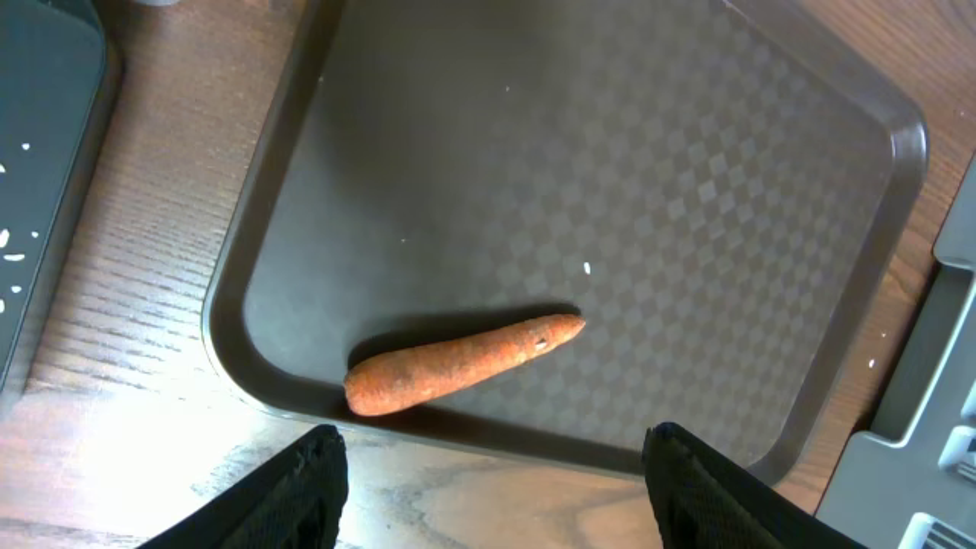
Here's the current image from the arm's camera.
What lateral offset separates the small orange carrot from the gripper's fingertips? 0.7 inches left
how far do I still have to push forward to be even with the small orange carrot 5.0 inches
